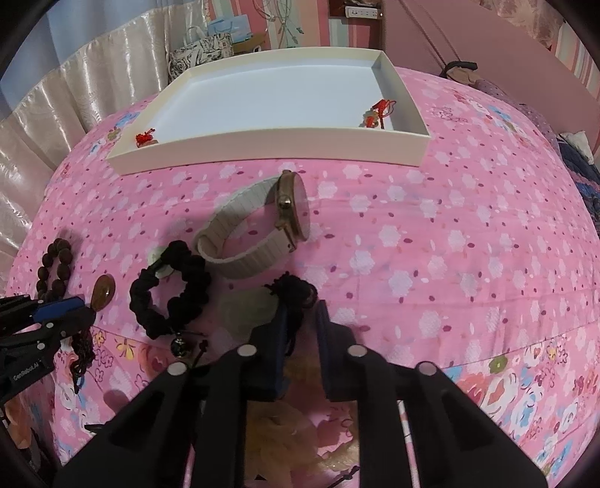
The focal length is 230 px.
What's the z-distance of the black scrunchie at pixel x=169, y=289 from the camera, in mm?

143mm

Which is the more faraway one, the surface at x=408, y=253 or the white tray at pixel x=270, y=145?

the white tray at pixel x=270, y=145

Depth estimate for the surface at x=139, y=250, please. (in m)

0.161m

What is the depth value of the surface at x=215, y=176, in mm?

187mm

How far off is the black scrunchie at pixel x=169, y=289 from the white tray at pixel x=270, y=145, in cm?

13.4cm

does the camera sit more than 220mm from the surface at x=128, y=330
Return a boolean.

false

